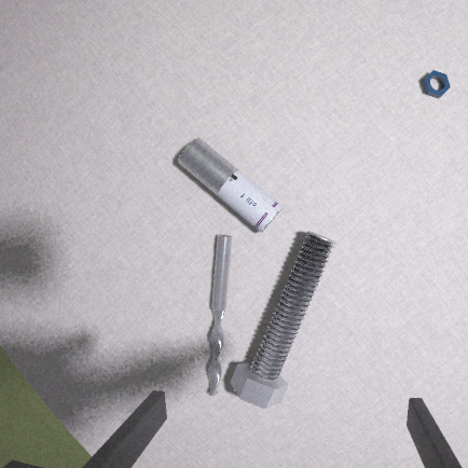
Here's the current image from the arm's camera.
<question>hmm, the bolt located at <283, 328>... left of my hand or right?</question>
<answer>left</answer>
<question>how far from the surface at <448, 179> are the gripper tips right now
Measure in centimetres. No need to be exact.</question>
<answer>Around 22 cm, I'd say.</answer>
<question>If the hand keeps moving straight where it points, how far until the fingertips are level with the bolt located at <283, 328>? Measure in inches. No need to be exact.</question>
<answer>6 in.</answer>
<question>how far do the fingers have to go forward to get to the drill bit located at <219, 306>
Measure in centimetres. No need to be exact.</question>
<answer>16 cm.</answer>
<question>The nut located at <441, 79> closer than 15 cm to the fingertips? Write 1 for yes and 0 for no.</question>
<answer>0</answer>
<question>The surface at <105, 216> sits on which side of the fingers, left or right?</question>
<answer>Left, as far as I can tell.</answer>
